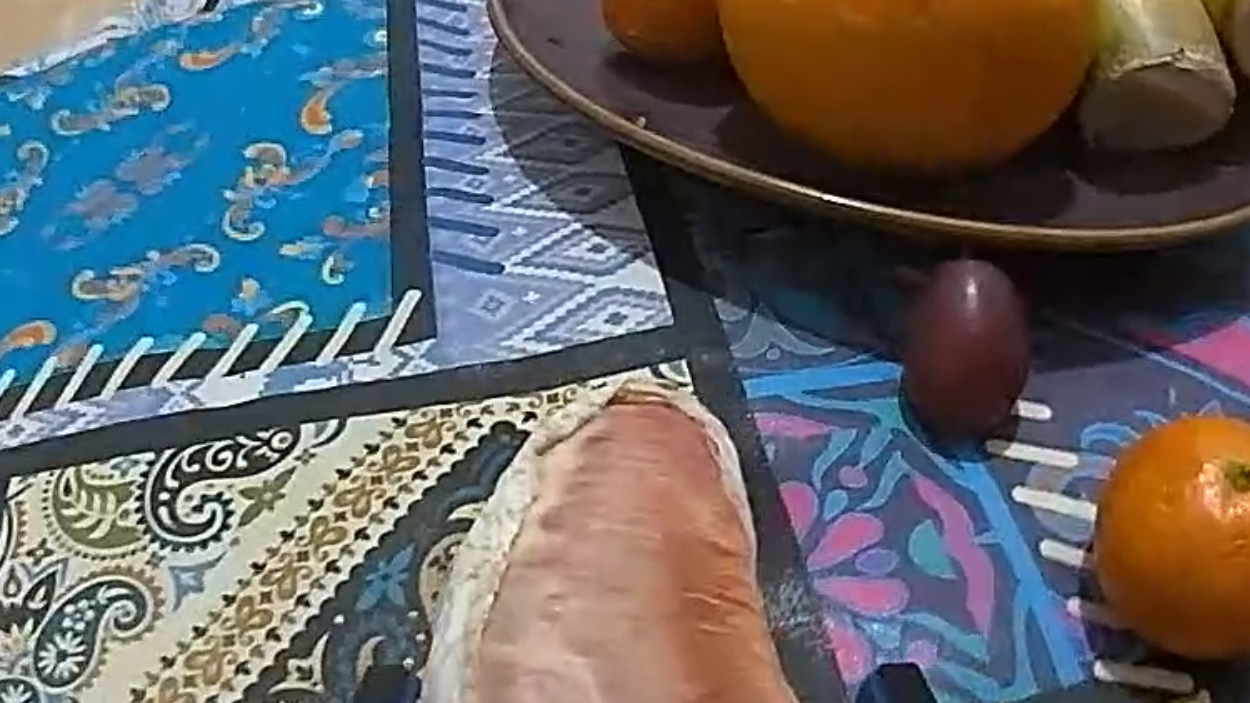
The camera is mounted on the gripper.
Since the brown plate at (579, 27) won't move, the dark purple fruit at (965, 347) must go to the left in the image to meet it.
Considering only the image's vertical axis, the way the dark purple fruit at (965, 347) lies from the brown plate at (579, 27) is down.
